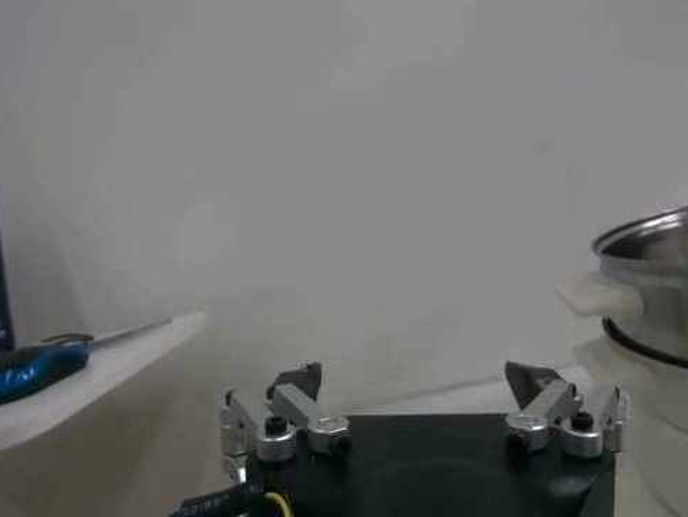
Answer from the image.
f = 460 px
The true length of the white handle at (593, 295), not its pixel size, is 0.065 m.
